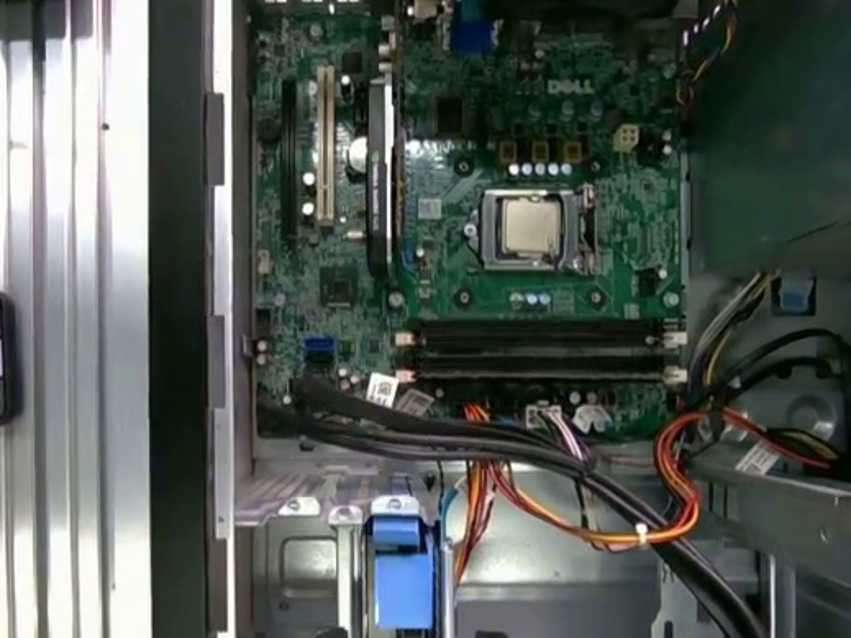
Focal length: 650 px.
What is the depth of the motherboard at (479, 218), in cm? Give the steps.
True span ≈ 24.1 cm
Endpoints: (256, 218), (681, 218)
Span in the image = 681 − 256 = 425 px
Distance = focal length × true span ÷ span in the image = 650 × 24.1 ÷ 425 = 36.9 cm
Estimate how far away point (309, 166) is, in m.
0.365
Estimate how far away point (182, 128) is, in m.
0.214
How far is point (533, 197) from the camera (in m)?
0.362
